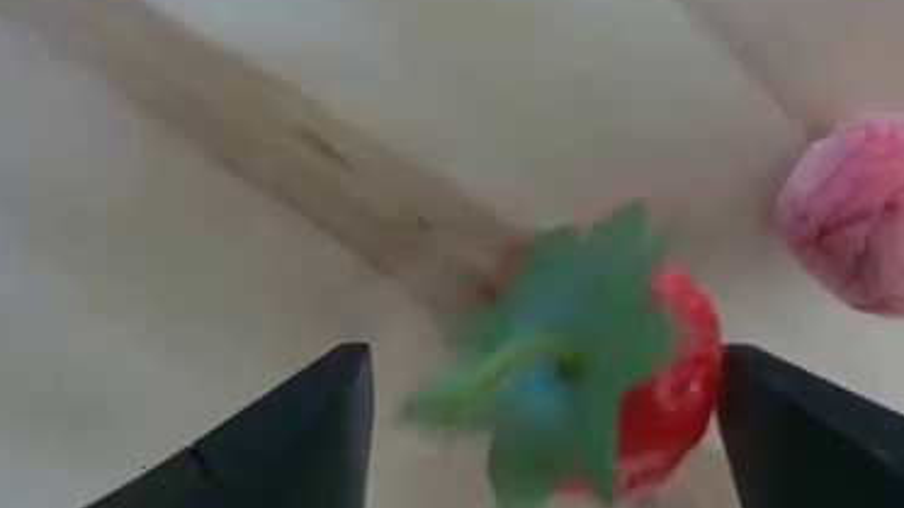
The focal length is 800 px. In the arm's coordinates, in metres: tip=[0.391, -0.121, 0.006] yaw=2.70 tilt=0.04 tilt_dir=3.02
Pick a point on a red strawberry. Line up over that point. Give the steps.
Red strawberry: at (630, 380)
Spot straight below the gripper: (569, 375)
Offset right in the picture ≈ 0.005 m
Offset up in the picture ≈ 0.005 m
Picture right, in the arm's axes = (cos(yaw), sin(yaw)) = (cos(2.70), sin(2.70)) = (-0.904, 0.427)
Picture up, in the arm's axes = (-sin(yaw), cos(yaw)) = (-0.427, -0.904)
Move = offset right · picture right + offset up · picture up = 0.005 · (-0.904, 0.427) + 0.005 · (-0.427, -0.904) = (-0.007, -0.002) m
Goal = tip + move = (0.391, -0.121) + (-0.007, -0.002) = (0.384, -0.123) m
Distance to move = √((-0.007)² + (-0.002)²) = 0.007 m
Already lined up (within 0.02 m)? 0.007 < 0.02, so yes
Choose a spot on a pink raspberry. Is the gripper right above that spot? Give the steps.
Pink raspberry: at (895, 212)
Spot straight below the gripper: (569, 375)
Offset right in the picture ≈ 0.039 m
Offset up in the picture ≈ 0.025 m
Picture right, in the arm's axes = (cos(yaw), sin(yaw)) = (cos(2.70), sin(2.70)) = (-0.904, 0.427)
Picture up, in the arm's axes = (-sin(yaw), cos(yaw)) = (-0.427, -0.904)
Move = offset right · picture right + offset up · picture up = 0.039 · (-0.904, 0.427) + 0.025 · (-0.427, -0.904) = (-0.046, -0.006) m
Goal = tip + move = (0.391, -0.121) + (-0.046, -0.006) = (0.345, -0.127) m
Distance to move = √((-0.046)² + (-0.006)²) = 0.046 m
Lined up (within 0.02 m)? 0.046 ≥ 0.02, so no
